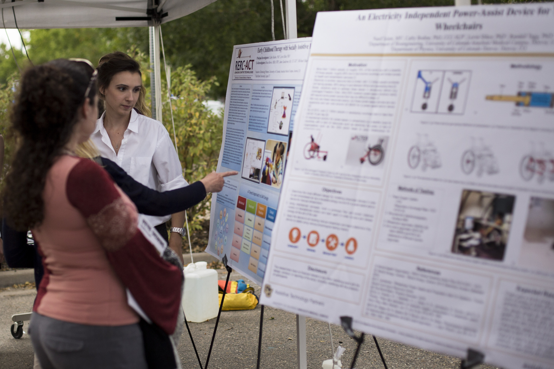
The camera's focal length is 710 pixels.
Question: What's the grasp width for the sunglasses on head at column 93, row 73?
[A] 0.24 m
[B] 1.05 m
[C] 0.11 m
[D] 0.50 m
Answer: C

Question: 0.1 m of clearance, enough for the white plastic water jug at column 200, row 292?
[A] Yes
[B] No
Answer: B

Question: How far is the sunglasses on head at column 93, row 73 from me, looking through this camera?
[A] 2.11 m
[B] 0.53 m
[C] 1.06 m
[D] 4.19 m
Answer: A

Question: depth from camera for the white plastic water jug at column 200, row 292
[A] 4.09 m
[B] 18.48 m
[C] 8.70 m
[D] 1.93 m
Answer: A

